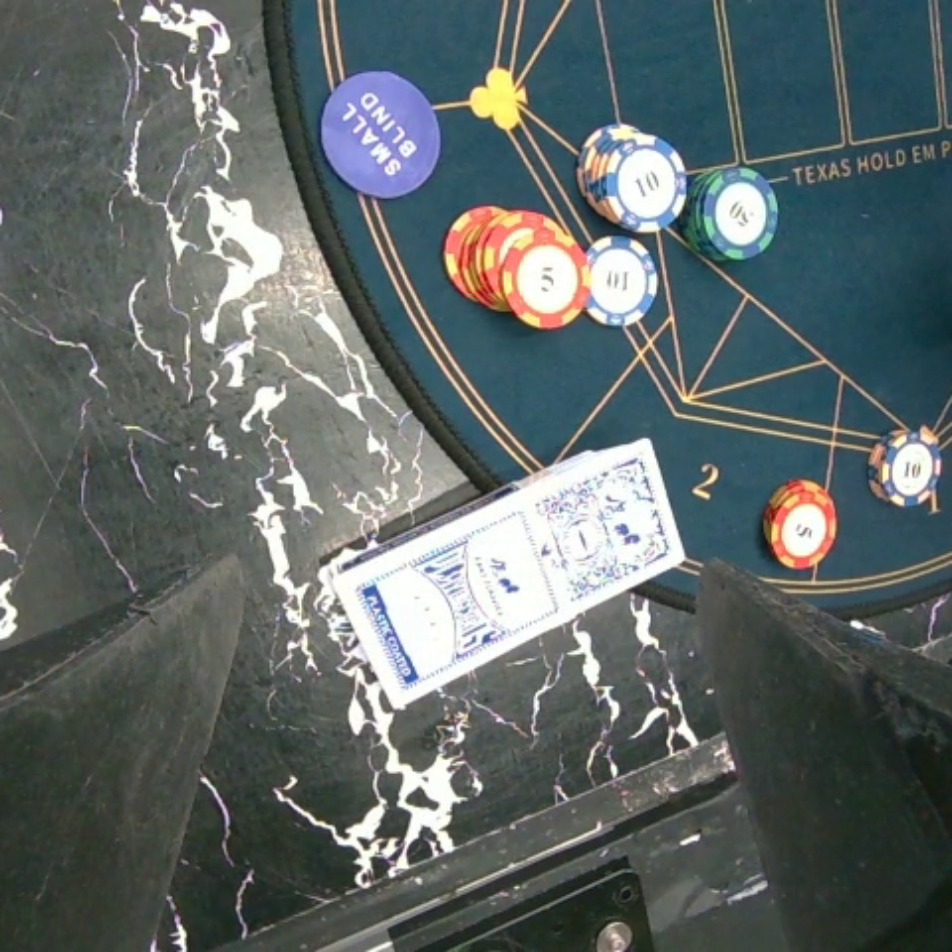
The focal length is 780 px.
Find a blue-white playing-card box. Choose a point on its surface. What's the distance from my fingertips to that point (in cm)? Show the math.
Where the fingertips would meet: pixel (467, 577), depth ~ 14.9 cm
Blue-white playing-card box: pixel (467, 586), depth ~ 33.2 cm
Forward = object depth - fingertip depth = 33.2 - 14.9 = 18.3 cm
Right of the fingertips ~ -0.2 cm
Down from the fingertips ~ 2.6 cm
Straight-line distance = sqrt(forward**2 + right**2 + down**2) = sqrt(18.3**2 + (-0.2)**2 + 2.6**2) = 18.5 cm
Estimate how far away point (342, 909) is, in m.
0.360
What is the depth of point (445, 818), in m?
0.370
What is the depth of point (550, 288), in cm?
32.2
